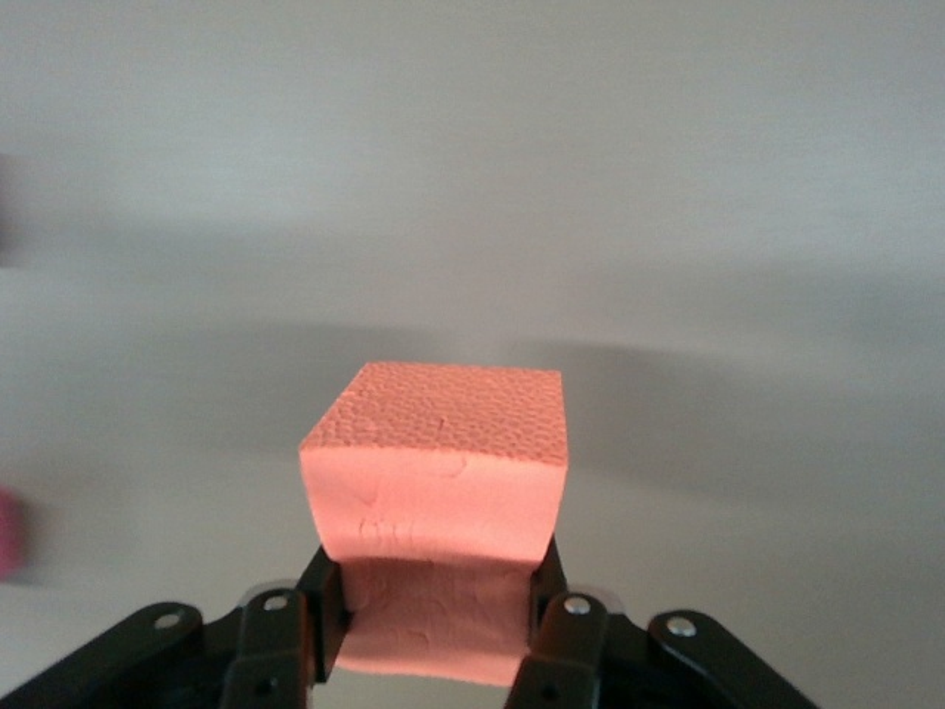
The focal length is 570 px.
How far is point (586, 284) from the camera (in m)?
0.28
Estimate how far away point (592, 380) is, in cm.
29.6
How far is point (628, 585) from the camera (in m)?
0.32
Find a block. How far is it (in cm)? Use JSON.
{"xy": [434, 464], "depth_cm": 12.5}
